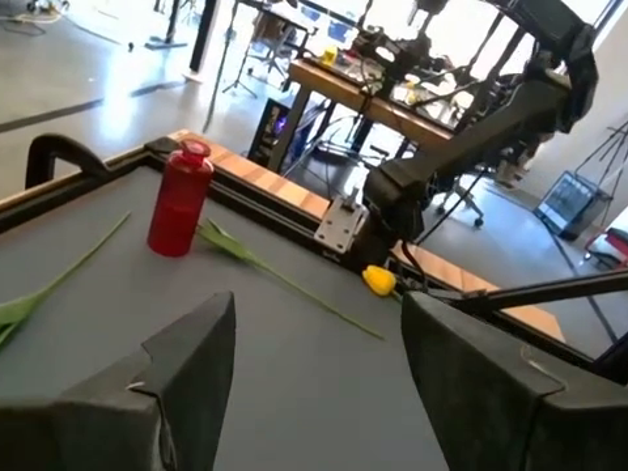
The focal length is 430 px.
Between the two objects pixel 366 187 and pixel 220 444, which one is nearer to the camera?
pixel 220 444

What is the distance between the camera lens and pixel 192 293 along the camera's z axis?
44.9 cm

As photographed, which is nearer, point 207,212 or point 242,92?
point 207,212

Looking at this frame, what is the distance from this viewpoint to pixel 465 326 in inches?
3.35

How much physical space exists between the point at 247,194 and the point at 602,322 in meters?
3.303

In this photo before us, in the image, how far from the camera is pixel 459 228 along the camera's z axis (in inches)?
137.65

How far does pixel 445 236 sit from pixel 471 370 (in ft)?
10.808

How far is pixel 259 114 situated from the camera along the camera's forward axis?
369.2cm

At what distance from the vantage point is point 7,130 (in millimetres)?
1965

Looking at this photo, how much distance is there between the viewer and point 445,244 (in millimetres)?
3118

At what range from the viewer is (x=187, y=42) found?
4426 mm

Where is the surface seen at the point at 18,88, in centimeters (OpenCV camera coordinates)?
(-173.4, -86.6, 234.6)

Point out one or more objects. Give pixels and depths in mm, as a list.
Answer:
- table [314, 380]: 424 mm

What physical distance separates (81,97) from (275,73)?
2.260 metres

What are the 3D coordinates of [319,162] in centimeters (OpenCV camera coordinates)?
(3.4, -51.1, 300.9)

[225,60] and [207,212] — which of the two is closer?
[207,212]

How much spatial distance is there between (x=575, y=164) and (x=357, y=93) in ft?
13.530

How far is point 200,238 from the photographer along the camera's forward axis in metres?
0.532
